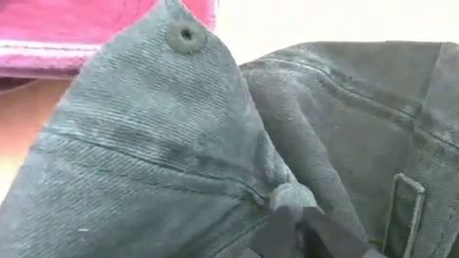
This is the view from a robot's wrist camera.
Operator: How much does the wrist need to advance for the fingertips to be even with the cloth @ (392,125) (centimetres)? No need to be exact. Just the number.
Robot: 4
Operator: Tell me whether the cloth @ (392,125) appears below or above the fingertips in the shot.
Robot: above
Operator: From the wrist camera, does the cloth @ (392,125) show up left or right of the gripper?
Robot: right
